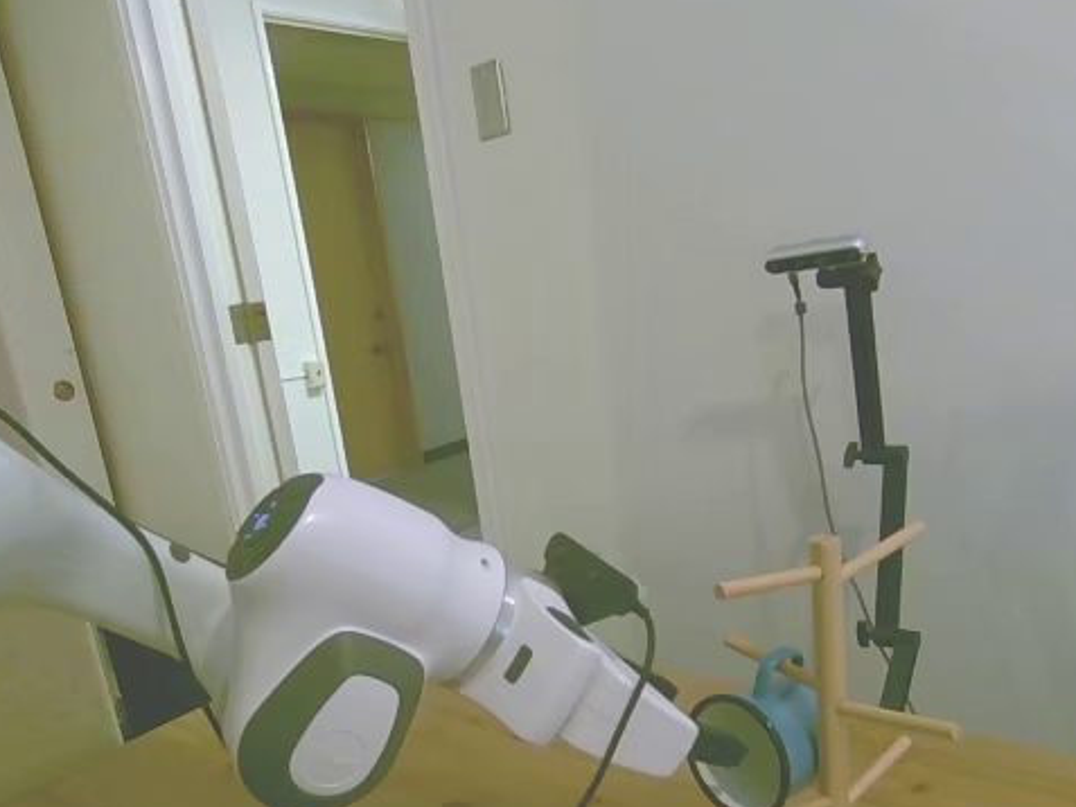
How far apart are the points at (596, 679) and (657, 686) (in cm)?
19.6
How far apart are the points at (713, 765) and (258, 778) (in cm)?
29.4
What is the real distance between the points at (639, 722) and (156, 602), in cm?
28.7
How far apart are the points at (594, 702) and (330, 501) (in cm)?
17.7
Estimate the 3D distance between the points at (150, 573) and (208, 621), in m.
0.047
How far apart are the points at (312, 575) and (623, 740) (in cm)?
19.0
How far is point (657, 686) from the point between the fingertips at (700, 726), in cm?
4.5
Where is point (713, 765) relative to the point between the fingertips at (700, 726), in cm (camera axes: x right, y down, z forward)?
-0.1, 1.2, -5.4
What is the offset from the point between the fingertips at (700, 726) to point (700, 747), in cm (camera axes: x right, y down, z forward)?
-1.3, -0.4, -7.0
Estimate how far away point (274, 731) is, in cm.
44.2
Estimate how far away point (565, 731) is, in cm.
48.5
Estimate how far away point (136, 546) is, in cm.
51.3
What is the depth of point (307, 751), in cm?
44.5
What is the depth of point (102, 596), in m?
0.499
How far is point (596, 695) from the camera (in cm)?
48.2
